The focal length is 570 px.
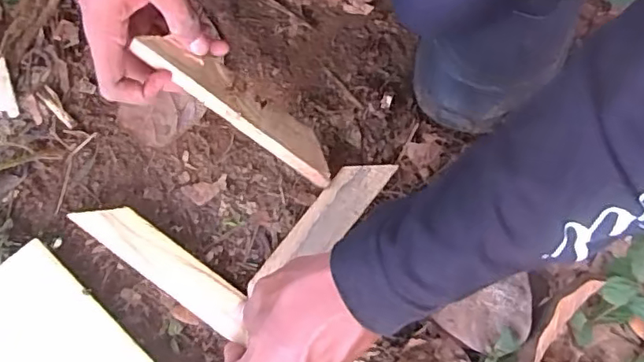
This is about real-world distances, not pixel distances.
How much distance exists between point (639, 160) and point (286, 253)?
0.24m

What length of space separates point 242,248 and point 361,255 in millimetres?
155

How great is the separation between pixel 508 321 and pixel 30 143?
1.237 feet

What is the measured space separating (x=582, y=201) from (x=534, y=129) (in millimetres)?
38

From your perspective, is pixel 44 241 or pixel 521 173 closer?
pixel 521 173

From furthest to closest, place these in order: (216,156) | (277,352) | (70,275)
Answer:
(216,156) → (70,275) → (277,352)

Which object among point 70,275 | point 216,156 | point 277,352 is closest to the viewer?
point 277,352

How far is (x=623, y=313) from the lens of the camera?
387mm

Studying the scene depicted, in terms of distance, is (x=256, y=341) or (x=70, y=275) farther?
(x=70, y=275)

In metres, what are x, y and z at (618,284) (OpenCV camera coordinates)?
(0.185, 0.065, 0.367)

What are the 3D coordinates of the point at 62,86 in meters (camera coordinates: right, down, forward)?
(-0.208, -0.075, 0.448)

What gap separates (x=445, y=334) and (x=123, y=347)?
0.747ft

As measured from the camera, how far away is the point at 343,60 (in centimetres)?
46.9

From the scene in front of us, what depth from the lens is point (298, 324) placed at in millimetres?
319

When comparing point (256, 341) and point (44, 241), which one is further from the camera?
point (44, 241)

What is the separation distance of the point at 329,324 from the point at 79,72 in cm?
29.4

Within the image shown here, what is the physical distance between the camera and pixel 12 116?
1.431 ft

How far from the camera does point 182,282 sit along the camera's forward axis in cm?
40.8

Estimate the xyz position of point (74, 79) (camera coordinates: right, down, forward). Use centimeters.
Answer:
(-19.9, -8.2, 45.0)

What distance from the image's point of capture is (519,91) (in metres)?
0.42

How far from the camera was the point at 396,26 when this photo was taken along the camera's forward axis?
478mm

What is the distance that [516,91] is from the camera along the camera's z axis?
16.40 inches

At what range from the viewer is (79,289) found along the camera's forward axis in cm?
40.4
